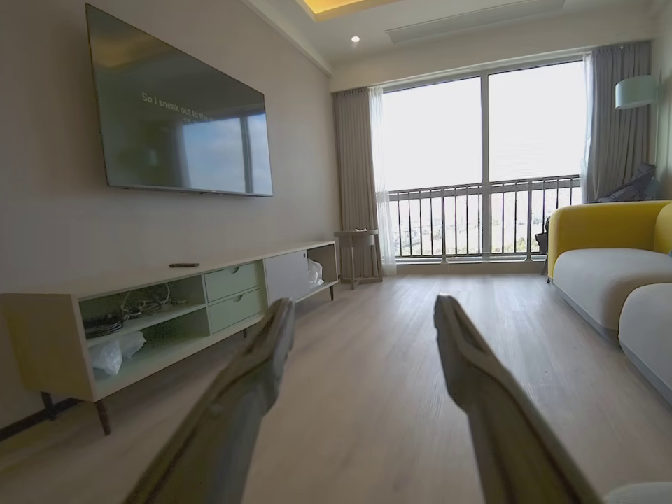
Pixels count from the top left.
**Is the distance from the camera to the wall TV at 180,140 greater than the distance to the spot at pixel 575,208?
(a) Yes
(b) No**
b

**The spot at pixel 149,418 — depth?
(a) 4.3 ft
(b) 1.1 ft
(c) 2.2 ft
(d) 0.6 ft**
a

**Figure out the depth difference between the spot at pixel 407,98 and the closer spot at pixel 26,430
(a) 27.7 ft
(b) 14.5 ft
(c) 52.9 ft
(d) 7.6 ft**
d

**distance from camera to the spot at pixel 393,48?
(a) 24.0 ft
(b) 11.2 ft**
b

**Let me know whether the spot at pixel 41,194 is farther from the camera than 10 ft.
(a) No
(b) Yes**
a

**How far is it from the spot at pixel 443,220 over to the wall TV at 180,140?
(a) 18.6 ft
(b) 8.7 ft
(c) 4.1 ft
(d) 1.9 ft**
b

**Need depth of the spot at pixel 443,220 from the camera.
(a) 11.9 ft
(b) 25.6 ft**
a

